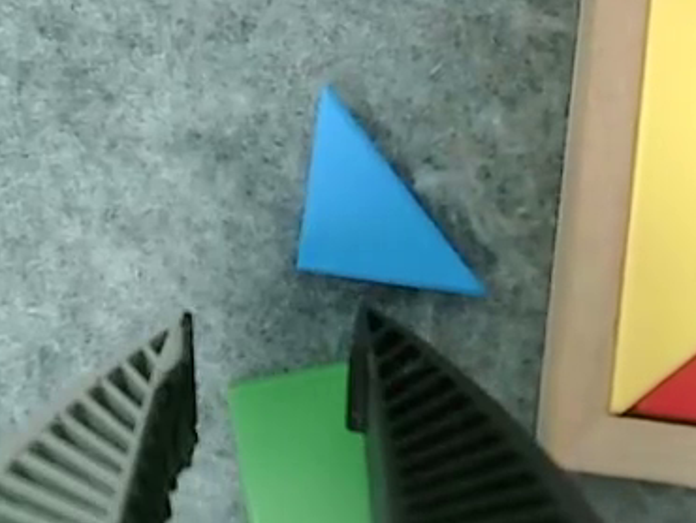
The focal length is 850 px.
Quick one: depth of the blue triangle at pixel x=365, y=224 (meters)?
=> Around 0.156 m.
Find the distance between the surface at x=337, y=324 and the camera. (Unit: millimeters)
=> The depth is 163 mm.
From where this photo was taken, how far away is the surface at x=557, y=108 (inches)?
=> 6.6 in.
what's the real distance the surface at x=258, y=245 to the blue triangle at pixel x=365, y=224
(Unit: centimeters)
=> Roughly 2.2 cm in a straight line.
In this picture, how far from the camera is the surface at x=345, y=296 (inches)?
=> 6.4 in.
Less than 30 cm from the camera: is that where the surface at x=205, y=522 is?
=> yes
